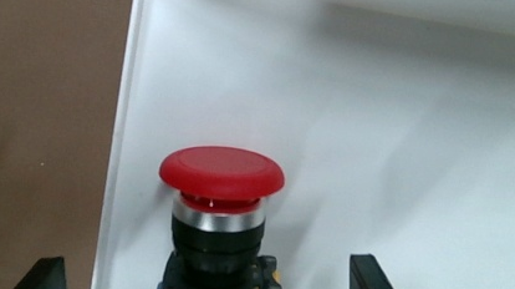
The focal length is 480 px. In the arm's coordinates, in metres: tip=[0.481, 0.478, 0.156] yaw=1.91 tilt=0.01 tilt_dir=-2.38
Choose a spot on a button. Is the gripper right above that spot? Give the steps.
Button: at (215, 268)
Going straight down, the gripper lands at: (208, 255)
Error right in the picture ~ 0.002 m
Error up in the picture ~ -0.005 m
Picture right, in the arm's axes = (cos(yaw), sin(yaw)) = (cos(1.91), sin(1.91)) = (-0.333, 0.943)
Picture up, in the arm's axes = (-sin(yaw), cos(yaw)) = (-0.943, -0.333)
Move = error right * picture right + error up * picture up = 0.002 * (-0.333, 0.943) + (-0.005) * (-0.943, -0.333) = (0.004, 0.004) m
New position = tip + move = (0.481, 0.478) + (0.004, 0.004) = (0.485, 0.482) m
Length of the move = sqrt(0.004**2 + 0.004**2) = 0.006 m
Lined up (within 0.02 m)? 0.006 < 0.02, so yes
